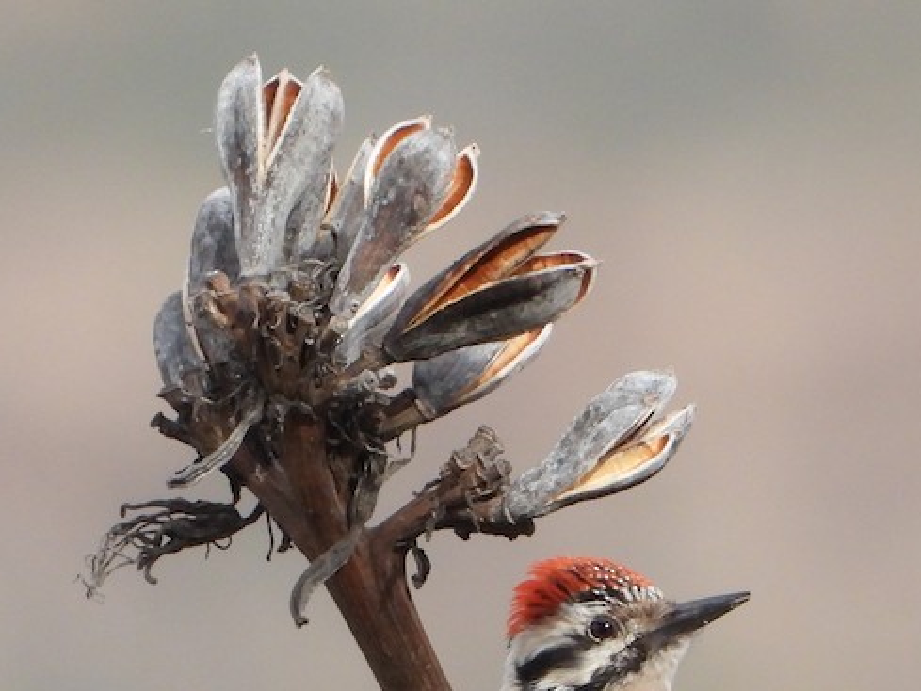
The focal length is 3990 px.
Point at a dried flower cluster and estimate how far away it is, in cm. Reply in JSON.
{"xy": [362, 332], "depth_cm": 70.9}
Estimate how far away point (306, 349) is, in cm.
69.3
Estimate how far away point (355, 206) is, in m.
0.72
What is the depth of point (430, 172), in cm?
70.9
